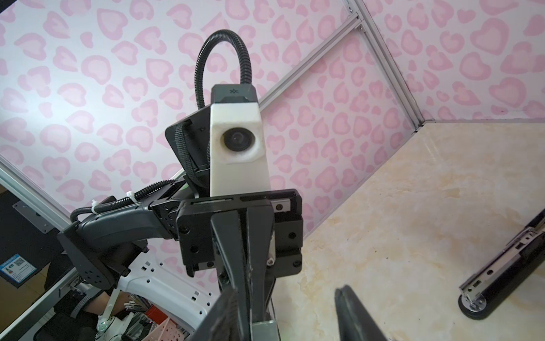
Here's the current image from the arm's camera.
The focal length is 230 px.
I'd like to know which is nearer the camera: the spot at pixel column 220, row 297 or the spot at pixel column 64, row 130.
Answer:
the spot at pixel column 220, row 297
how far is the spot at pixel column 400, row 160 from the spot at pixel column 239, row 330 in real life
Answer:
71.0cm
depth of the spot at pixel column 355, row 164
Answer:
81.2cm
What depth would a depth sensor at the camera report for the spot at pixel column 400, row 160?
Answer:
68.5cm
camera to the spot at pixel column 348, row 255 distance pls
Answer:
55.3cm
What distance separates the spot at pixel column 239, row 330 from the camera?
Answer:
11.8cm
